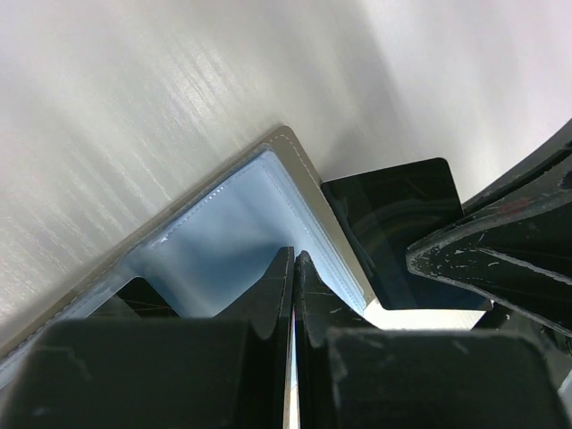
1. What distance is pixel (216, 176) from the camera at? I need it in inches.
5.4
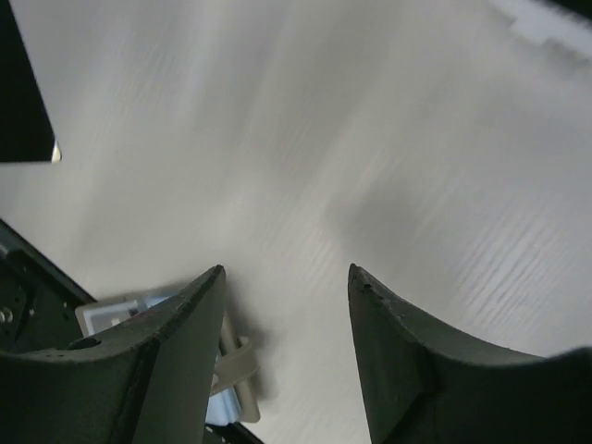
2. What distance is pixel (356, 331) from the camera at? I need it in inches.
5.2
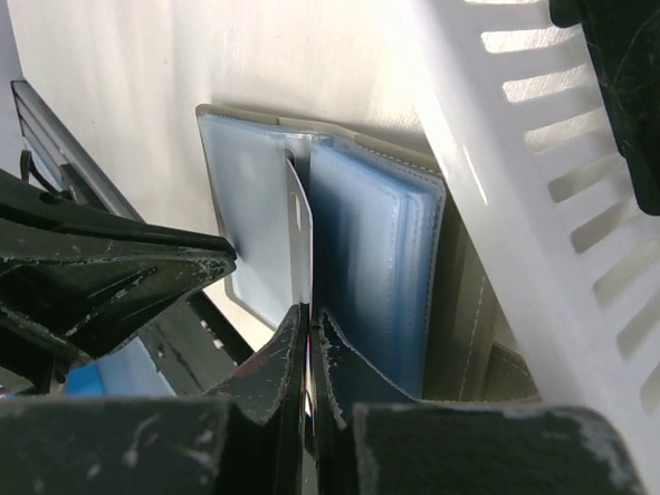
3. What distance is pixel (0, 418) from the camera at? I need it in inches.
1.3
